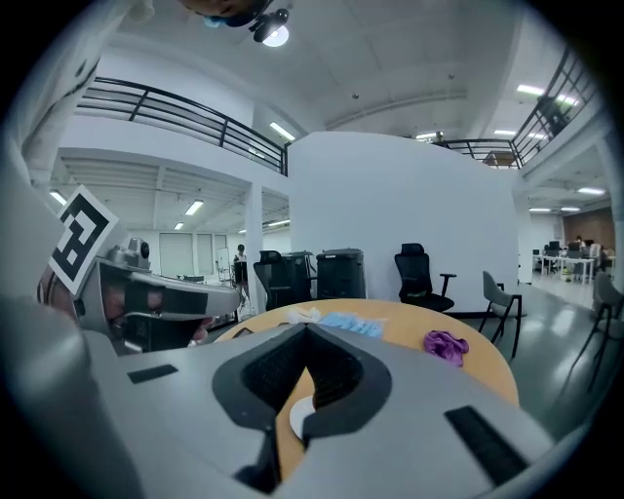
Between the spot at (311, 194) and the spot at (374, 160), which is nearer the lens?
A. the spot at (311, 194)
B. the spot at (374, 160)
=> B.
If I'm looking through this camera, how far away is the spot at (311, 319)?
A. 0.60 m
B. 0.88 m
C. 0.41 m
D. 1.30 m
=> A.
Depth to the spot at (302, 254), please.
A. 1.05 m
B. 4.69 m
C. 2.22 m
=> C.
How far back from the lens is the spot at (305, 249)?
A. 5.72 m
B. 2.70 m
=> B.
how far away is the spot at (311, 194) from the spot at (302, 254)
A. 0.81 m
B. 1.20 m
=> B.
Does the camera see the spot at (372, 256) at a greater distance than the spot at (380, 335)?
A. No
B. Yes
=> B.
